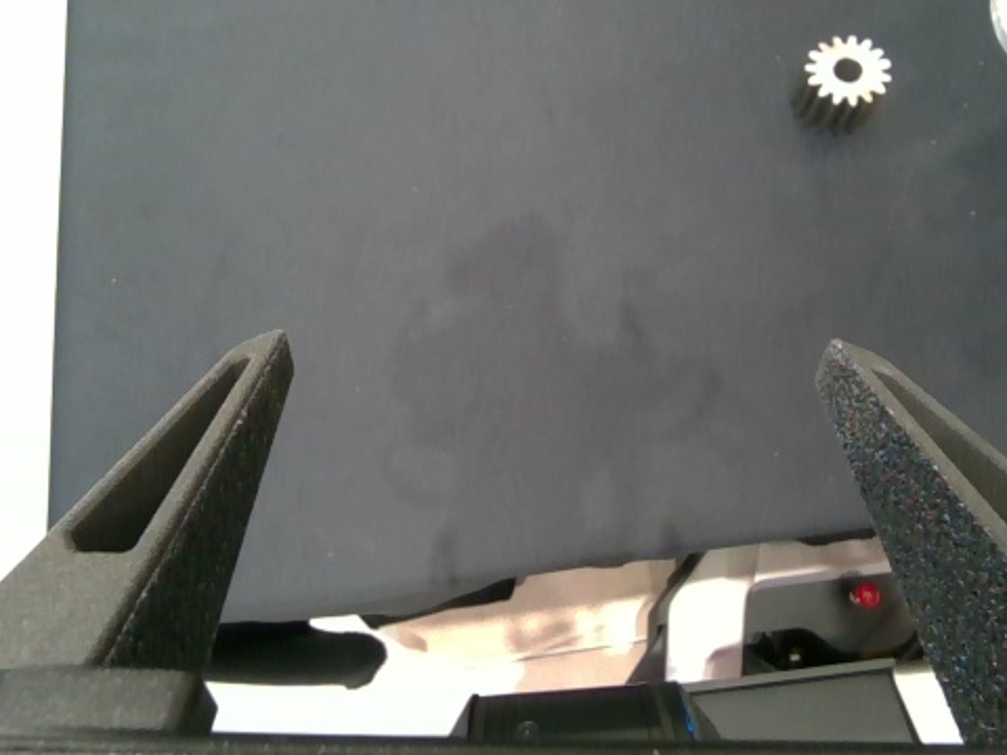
Quick one: is the gear @ (842, 91) under 2.8 cm wide? Return JSON.
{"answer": false}
Can you tell how far the gear @ (842, 91) is from the camera? Measure in centimetres. No need to be exact. Return JSON.
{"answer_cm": 35}
